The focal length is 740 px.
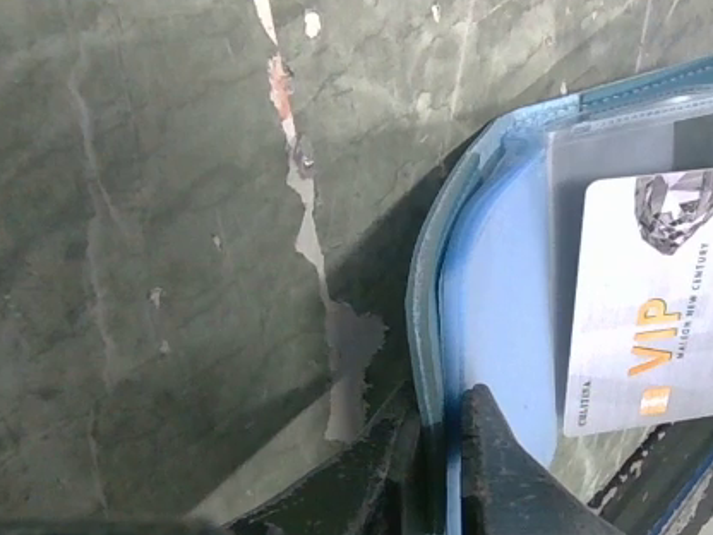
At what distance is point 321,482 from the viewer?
0.309ft

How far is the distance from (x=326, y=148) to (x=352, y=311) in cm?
3.5

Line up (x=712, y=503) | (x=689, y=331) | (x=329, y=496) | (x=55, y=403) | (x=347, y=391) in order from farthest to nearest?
(x=712, y=503), (x=689, y=331), (x=347, y=391), (x=55, y=403), (x=329, y=496)

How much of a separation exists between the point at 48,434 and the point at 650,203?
13.0cm

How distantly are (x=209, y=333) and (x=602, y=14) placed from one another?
13.0 centimetres

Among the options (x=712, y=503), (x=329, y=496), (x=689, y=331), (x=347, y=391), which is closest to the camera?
(x=329, y=496)

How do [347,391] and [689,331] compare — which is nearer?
[347,391]

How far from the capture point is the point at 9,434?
4.51 inches

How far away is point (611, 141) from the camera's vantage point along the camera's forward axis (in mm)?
170

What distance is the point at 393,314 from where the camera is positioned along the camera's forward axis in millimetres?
164

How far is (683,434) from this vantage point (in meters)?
0.324

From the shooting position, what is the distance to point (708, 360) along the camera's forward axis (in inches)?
7.57

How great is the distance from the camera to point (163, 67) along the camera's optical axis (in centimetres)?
11.5

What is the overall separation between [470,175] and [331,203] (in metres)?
0.032

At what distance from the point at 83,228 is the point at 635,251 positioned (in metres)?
0.121

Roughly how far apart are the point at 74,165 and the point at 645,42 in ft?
0.536

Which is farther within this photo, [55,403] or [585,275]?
[585,275]

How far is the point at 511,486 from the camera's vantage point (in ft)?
0.292

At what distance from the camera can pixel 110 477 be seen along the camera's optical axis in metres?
0.127

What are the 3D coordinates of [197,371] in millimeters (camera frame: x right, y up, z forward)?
(-27, -18, 134)

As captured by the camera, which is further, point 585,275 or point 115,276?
point 585,275

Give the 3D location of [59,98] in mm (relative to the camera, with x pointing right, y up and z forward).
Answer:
(-39, 22, 107)

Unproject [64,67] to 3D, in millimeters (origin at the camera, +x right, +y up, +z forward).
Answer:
(-38, 26, 107)
